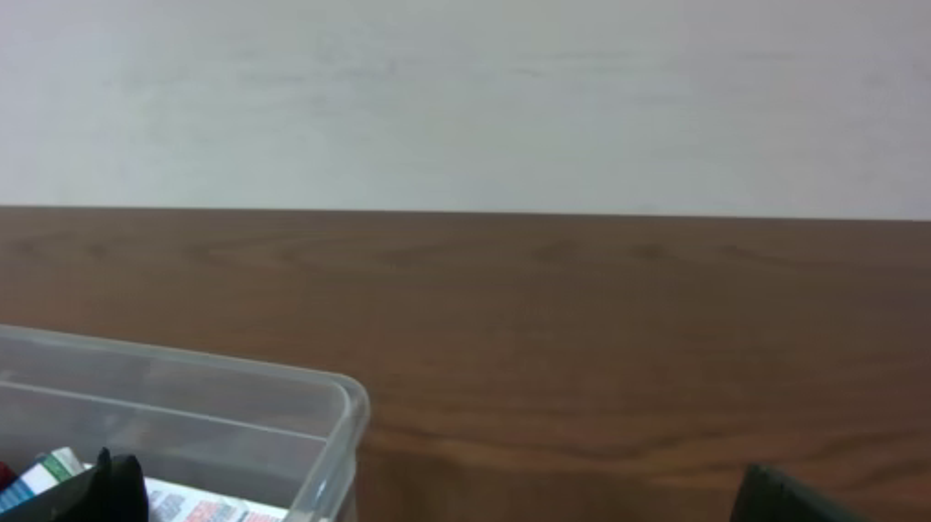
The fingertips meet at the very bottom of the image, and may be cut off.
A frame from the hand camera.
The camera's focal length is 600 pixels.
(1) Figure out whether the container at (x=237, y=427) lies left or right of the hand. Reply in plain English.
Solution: left
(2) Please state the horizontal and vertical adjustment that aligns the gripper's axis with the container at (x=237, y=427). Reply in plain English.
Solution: Move 89 millimetres left and 92 millimetres down.
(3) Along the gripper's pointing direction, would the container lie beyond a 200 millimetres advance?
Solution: No
